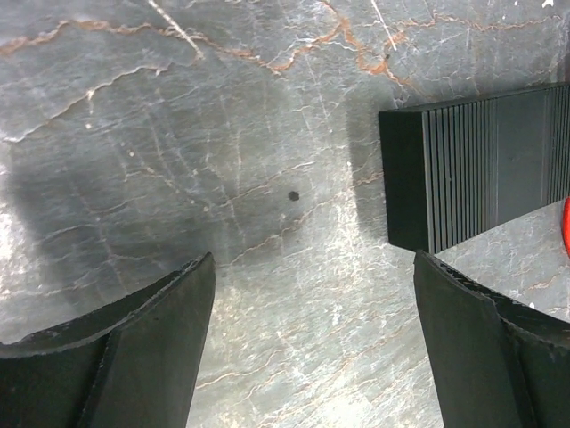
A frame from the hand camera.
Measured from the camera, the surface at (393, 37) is 172 mm away.
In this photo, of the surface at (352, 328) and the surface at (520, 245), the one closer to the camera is the surface at (352, 328).
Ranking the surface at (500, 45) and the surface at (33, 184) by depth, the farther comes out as the surface at (500, 45).
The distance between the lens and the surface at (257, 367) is 175 mm.
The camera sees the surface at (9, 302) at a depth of 130 mm.
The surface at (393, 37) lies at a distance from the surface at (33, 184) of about 153 mm.
